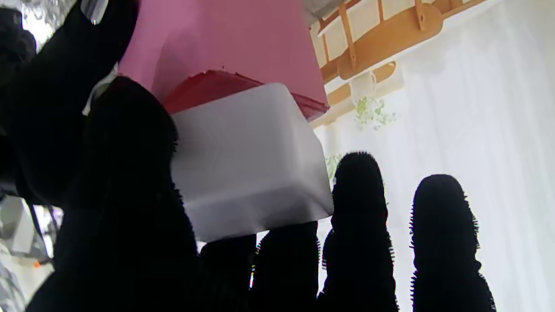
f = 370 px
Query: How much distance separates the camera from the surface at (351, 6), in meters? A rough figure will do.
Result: Estimated at 0.57 m.
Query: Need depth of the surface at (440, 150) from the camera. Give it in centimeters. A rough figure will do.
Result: Maybe 44 cm.
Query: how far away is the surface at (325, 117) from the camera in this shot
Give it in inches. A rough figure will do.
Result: The surface at (325, 117) sits about 24 in away.
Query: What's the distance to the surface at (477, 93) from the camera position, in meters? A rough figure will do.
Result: Maybe 0.41 m.
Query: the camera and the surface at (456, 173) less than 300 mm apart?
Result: no
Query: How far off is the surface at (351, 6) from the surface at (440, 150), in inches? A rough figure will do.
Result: About 11 in apart.
